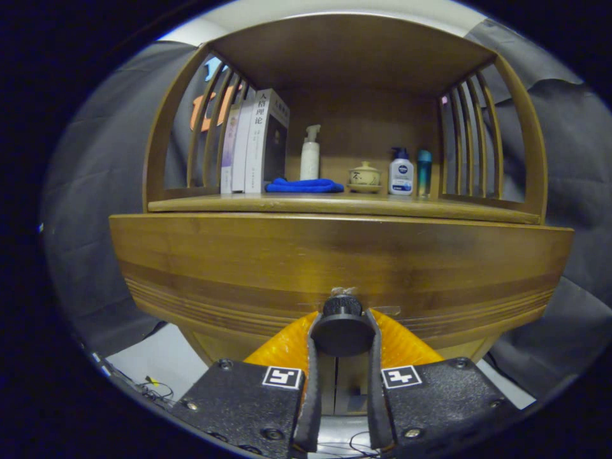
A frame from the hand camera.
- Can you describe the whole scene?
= A wooden cabinet with an open shelf and slatted sides stands in front of dark grey fabric. The shelf holds upright books, a blue cloth, a few bottles and a small lidded pot. In the foreground, a gripper with black and orange parts is at a round dark knob on the cabinet's front.
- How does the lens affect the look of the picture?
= Wide fisheye distortion with dark corners.
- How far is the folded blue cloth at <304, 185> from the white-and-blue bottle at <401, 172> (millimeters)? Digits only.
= 241
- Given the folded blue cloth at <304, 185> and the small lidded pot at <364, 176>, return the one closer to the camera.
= folded blue cloth
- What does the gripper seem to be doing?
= It seems to be grasping the knob on the cabinet's front, probably to open or close a drawer.
